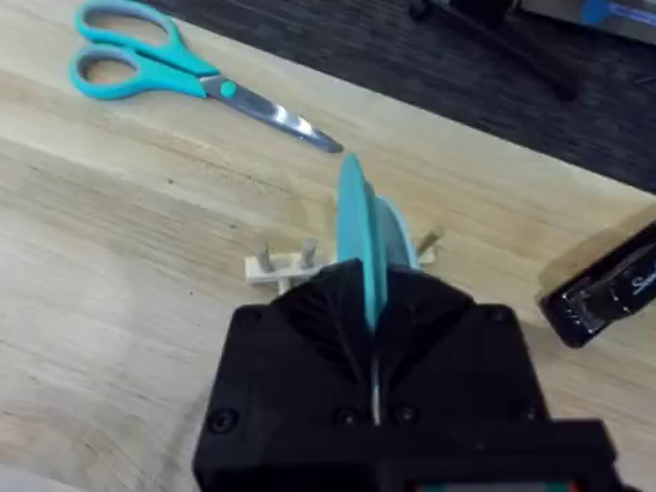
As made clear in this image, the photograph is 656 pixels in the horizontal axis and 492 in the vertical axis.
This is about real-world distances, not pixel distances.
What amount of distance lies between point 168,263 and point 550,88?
1383mm

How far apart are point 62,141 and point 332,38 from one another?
1.175 metres

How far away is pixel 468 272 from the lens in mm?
352

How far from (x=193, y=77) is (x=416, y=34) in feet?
3.977

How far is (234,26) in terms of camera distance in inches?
54.61

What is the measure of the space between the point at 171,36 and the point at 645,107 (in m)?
1.509

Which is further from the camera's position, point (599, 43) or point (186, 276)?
point (599, 43)

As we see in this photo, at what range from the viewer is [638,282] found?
0.292 m

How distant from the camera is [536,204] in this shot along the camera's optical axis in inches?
14.52

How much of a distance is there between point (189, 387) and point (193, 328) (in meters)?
0.036

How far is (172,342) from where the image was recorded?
0.329m

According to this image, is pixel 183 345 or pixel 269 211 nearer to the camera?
pixel 183 345

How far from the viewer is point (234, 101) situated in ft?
1.196

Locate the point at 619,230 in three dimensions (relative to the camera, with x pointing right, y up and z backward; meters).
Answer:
(0.225, 0.012, -0.368)

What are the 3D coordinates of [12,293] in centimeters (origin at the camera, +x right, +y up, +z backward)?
(-19.6, -2.9, -33.1)

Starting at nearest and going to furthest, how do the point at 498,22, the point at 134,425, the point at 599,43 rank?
1. the point at 134,425
2. the point at 498,22
3. the point at 599,43

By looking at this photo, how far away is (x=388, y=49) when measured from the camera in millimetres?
1400

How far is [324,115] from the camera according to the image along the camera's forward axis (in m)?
0.375

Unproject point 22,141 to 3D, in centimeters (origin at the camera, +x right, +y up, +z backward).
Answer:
(-20.6, 7.1, -35.5)

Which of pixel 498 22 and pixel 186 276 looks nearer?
pixel 186 276

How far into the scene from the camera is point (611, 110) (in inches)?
55.19

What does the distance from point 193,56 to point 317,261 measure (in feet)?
0.578

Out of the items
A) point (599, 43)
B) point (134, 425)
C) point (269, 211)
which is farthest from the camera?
point (599, 43)
